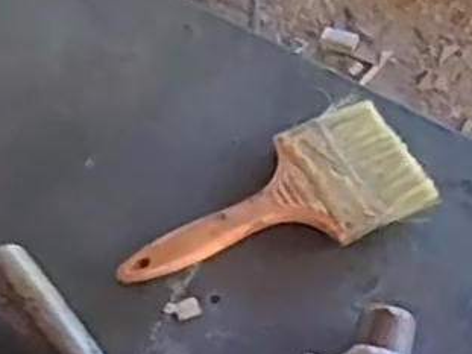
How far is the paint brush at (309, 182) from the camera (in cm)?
54.9
